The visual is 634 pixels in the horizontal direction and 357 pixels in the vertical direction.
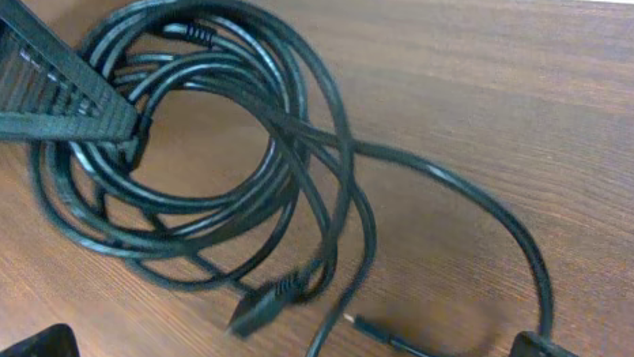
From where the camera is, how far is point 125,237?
180 mm

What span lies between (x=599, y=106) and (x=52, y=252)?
445 mm

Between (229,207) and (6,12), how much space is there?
4.36 inches

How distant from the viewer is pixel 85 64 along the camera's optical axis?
0.175 meters

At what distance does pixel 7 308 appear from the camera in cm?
32.6

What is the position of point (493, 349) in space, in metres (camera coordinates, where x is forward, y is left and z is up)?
(0.235, -0.093, -0.091)

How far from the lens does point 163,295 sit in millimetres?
304

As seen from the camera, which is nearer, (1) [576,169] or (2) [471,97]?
(1) [576,169]

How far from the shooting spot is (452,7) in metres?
0.473

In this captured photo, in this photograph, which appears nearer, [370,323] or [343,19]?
[370,323]

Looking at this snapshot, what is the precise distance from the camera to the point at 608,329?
0.752 feet

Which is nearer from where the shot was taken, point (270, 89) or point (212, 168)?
point (270, 89)

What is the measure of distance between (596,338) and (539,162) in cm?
12.5

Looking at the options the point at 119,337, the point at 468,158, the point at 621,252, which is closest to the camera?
the point at 621,252

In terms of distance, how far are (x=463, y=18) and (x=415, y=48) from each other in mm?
63

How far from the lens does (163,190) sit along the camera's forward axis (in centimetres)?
38.0

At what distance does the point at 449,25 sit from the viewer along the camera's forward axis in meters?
0.452

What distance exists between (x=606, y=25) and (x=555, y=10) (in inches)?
1.91

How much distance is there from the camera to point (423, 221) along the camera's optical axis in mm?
299

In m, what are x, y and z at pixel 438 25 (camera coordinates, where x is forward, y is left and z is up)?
(0.457, -0.122, 0.154)

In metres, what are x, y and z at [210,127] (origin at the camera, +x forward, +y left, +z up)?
(0.429, 0.105, 0.049)

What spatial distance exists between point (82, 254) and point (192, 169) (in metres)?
0.114

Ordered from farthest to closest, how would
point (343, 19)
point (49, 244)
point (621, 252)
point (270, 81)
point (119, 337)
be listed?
point (343, 19) → point (49, 244) → point (119, 337) → point (621, 252) → point (270, 81)
